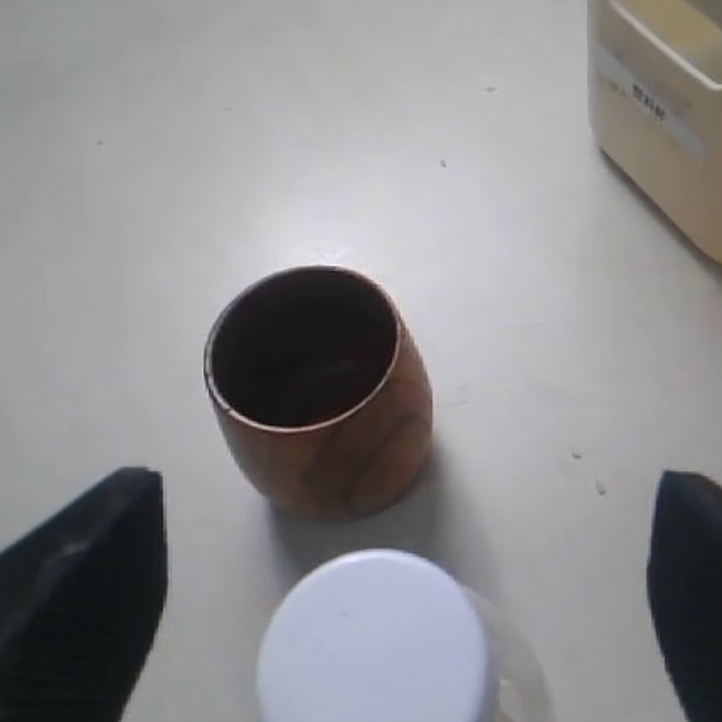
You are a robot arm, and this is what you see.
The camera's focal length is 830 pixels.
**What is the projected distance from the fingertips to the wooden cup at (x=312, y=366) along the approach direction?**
approx. 18.4cm

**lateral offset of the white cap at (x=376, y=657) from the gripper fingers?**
0.6cm left

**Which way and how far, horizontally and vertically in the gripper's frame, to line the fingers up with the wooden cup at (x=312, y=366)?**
3.7cm left, 5.8cm down

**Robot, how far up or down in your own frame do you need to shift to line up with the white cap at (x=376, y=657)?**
2.7cm down

